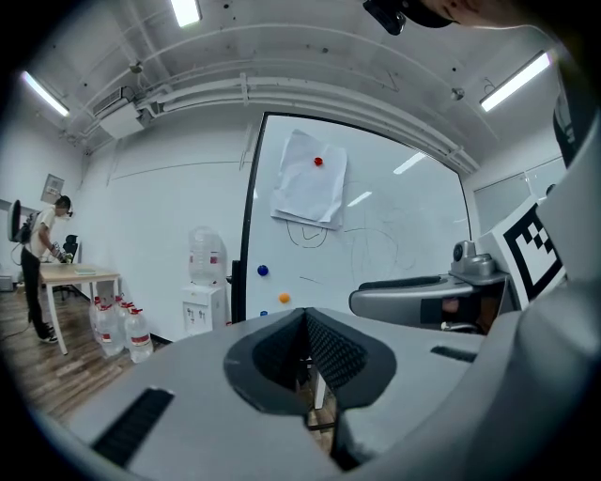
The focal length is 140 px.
(1) How far does the point at 334,175 lie from the point of view of this shot?
Solution: 443 millimetres
(2) The point at 244,117 closer than the point at 191,324?
Solution: no
(3) what is distance of the point at 219,126 to the camera
Solution: 1399 millimetres
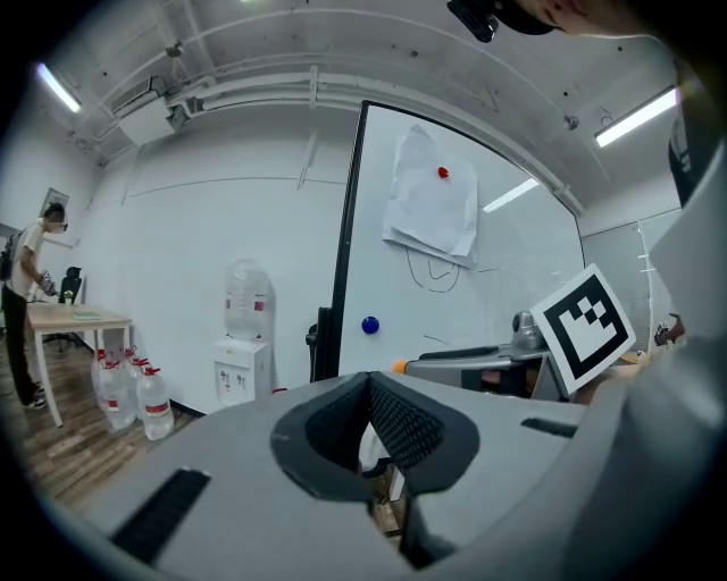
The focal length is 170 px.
(4) How far does the point at 257,286 lie from the point of view of this shot?
Solution: 954 millimetres
(5) what is distance of the point at 376,129 to the camera
Solution: 328 millimetres
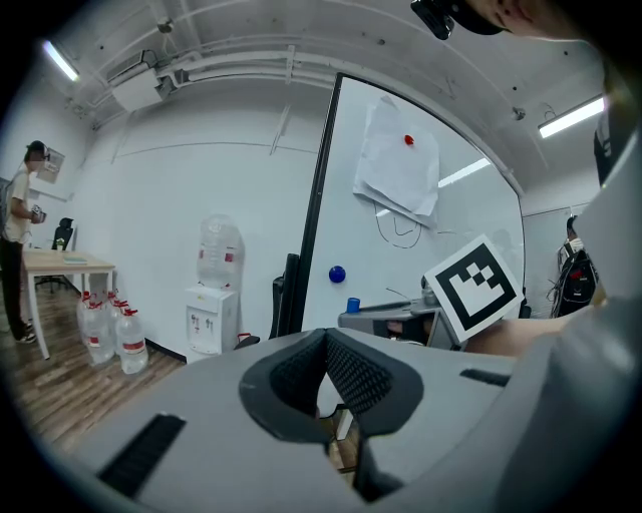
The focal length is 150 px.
(6) How far does the point at 307,254 lie from the point of view of this shot?
Solution: 254 millimetres
(7) what is distance of the point at 287,351 to the camera
Solution: 71 millimetres
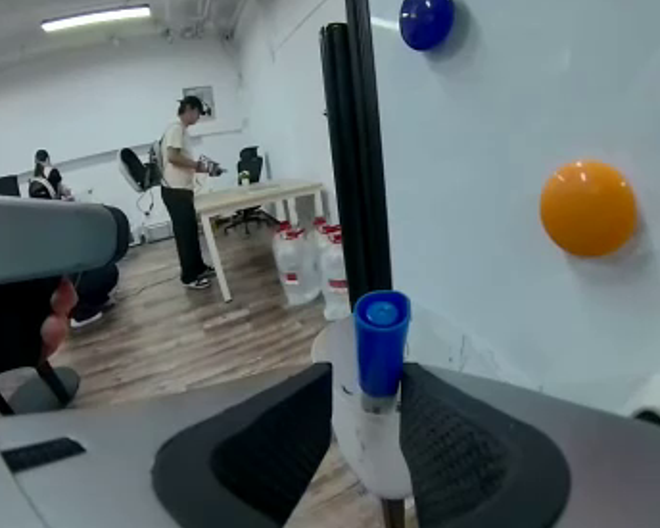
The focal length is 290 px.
(8) How far does the point at 162,279 lie from the point of view of this shot?
Solution: 2866 millimetres
(9) what is distance of the point at 271,217 to the camera
Solution: 3982 millimetres
